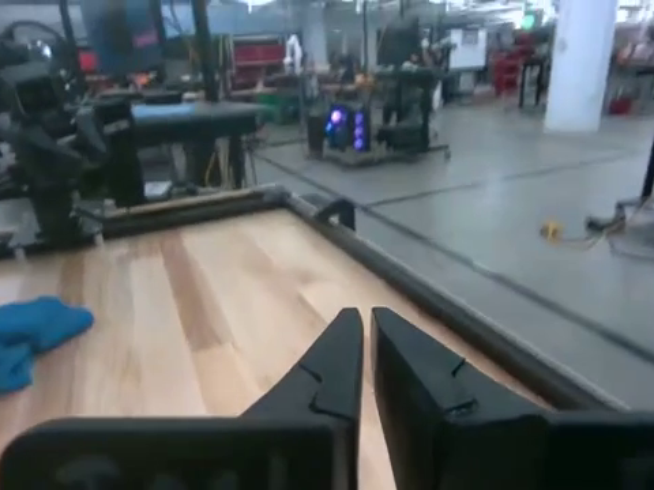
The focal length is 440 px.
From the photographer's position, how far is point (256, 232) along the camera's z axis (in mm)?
700

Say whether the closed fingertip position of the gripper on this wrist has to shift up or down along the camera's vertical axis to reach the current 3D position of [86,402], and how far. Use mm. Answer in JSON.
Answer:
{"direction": "down", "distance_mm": 107}

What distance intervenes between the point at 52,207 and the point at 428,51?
5.425 meters

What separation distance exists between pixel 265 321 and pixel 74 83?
15.69 inches

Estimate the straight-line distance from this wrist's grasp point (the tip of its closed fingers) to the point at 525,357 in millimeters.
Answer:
296

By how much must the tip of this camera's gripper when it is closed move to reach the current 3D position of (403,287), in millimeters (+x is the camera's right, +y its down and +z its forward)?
(75, 28, 375)

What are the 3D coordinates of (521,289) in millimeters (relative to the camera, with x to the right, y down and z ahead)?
(1010, 231, 2307)

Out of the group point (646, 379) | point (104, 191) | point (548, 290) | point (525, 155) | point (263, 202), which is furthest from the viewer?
point (525, 155)

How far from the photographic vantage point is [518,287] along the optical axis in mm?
2311

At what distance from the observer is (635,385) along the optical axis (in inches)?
63.04

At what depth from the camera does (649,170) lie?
300.0 centimetres

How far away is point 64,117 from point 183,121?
0.586 m

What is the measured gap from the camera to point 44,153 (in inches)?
19.00

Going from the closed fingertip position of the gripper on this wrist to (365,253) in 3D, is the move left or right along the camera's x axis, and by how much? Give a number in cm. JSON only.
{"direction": "right", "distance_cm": 4.0}

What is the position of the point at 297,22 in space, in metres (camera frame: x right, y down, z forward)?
(-0.337, -2.536, 5.011)

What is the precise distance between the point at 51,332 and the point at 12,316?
0.116 feet

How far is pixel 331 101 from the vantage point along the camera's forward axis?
16.648ft

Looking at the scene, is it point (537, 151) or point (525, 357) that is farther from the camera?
point (537, 151)

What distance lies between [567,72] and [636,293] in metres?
3.941

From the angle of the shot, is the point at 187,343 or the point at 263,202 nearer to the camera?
the point at 187,343

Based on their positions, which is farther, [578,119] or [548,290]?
[578,119]

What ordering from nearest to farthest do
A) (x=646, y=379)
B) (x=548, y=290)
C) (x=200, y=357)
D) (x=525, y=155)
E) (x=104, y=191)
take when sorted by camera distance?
(x=200, y=357), (x=104, y=191), (x=646, y=379), (x=548, y=290), (x=525, y=155)

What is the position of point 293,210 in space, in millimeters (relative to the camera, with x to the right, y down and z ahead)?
(-59, -61, 774)

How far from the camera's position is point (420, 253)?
9.086 ft

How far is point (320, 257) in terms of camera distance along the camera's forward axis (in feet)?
1.951

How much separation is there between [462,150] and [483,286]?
129.37 inches

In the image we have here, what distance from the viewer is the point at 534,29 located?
5572mm
